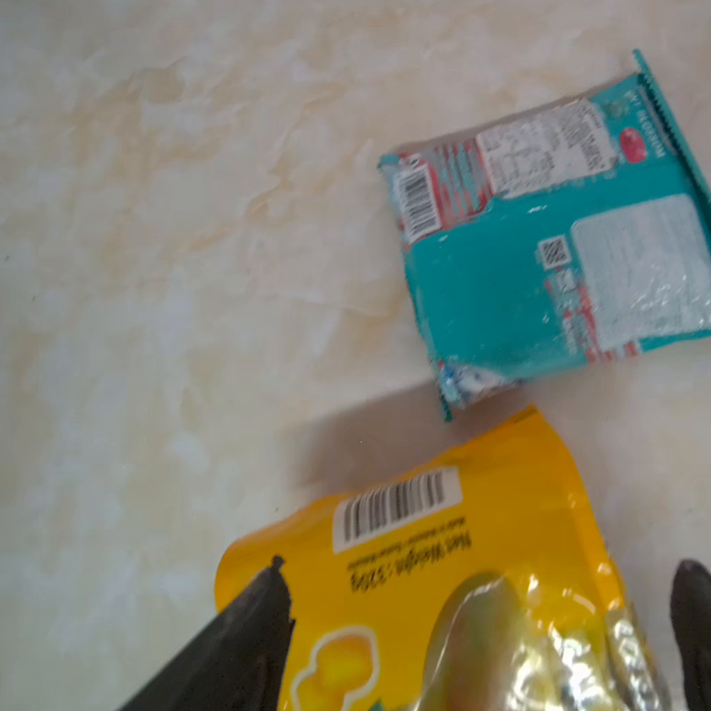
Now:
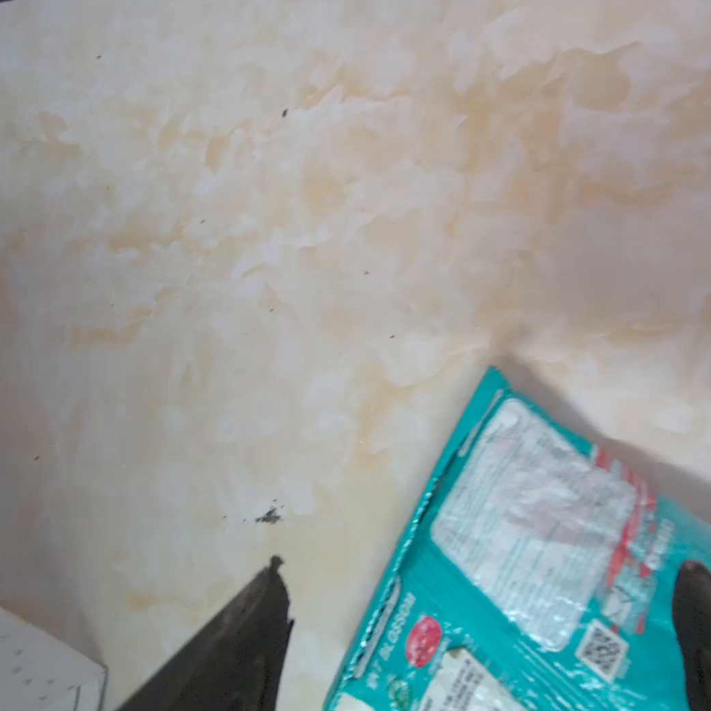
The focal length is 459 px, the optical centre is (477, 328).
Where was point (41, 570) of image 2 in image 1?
out of view
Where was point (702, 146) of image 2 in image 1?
[233, 112]
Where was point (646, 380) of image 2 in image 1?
[219, 268]
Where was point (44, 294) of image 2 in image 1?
out of view
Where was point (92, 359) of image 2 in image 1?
out of view
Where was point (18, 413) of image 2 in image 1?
out of view
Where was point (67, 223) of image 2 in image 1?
out of view
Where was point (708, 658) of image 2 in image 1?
on the gripper
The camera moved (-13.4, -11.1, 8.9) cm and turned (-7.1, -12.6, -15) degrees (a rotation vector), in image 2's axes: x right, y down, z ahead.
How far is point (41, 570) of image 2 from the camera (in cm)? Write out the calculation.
In image 1: out of view, so can't triangulate
Estimated depth ≈ 24.8 cm
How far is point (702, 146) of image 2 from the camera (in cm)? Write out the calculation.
In image 1: (233, 112)
Lens distortion: small, but non-square pixels can throw off triangulation
Estimated depth ≈ 18.4 cm
